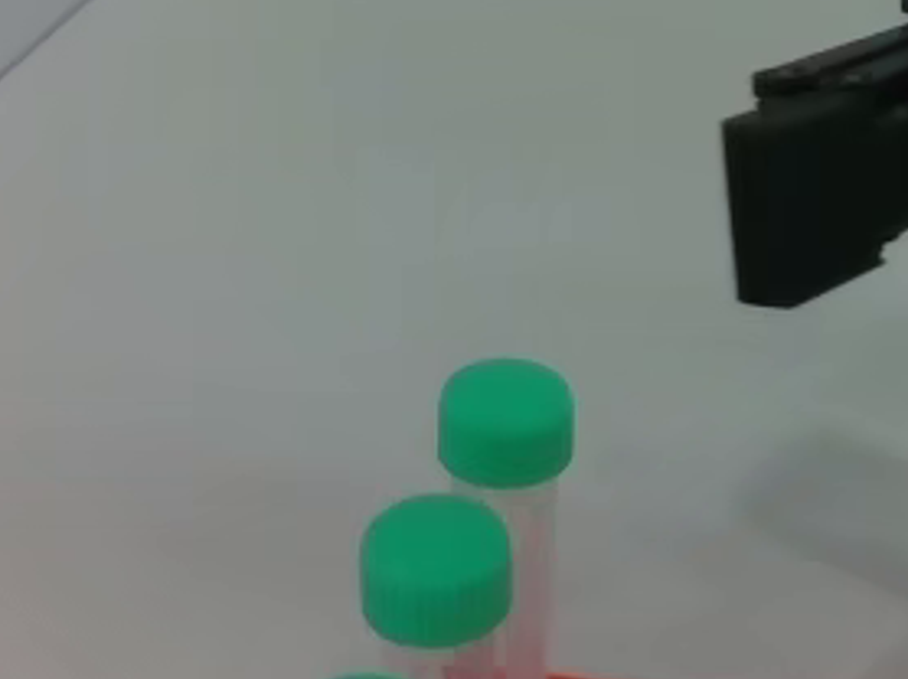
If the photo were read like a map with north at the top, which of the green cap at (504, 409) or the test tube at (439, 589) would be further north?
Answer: the green cap
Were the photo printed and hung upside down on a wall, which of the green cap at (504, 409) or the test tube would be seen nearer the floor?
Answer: the green cap
